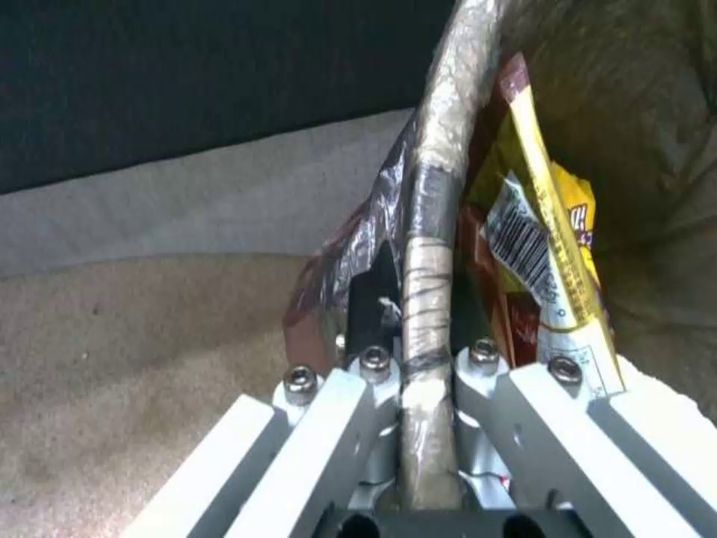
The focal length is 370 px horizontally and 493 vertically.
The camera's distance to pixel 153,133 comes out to 0.238 m.
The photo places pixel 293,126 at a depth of 0.259 m.
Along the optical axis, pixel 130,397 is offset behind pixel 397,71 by 0.115 m.
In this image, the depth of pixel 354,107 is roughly 0.258 m.
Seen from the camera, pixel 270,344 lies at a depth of 0.388 m.
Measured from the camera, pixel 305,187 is 0.353 m away.
